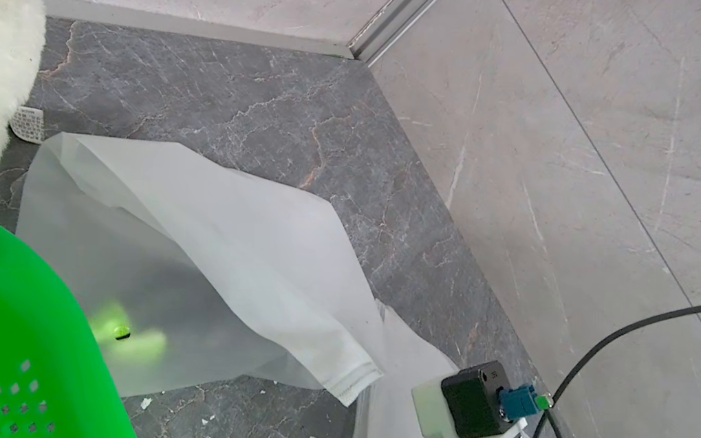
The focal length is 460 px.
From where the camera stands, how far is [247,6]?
1.641 feet

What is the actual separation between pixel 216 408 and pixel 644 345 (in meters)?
0.570

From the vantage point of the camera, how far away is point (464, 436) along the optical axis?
0.227 metres

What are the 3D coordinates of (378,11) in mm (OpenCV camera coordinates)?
(37, -274, 676)

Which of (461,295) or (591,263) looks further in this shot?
(591,263)

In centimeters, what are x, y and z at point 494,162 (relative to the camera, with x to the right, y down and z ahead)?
(20.1, -7.3, 67.7)

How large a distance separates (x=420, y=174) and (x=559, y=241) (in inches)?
8.10

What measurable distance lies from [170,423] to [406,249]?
1.072 feet

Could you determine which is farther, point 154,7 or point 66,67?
point 154,7

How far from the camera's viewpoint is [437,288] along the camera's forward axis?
53.7 cm

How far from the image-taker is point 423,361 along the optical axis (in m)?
0.434

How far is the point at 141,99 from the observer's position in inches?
13.72

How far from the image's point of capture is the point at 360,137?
0.570 meters

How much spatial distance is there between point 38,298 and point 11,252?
18 millimetres

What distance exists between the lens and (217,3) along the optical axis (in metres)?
0.469

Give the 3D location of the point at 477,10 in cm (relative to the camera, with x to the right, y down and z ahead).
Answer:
(16.9, -26.2, 65.4)

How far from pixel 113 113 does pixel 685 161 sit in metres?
0.602

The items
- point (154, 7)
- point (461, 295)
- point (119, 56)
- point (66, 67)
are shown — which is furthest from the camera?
point (461, 295)

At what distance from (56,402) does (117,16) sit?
0.333m

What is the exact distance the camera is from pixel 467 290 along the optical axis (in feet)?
1.927

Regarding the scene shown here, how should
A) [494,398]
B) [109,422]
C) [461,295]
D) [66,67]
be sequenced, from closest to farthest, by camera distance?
[109,422], [494,398], [66,67], [461,295]

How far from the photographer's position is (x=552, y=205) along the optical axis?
2.123 feet

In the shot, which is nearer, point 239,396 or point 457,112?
point 239,396
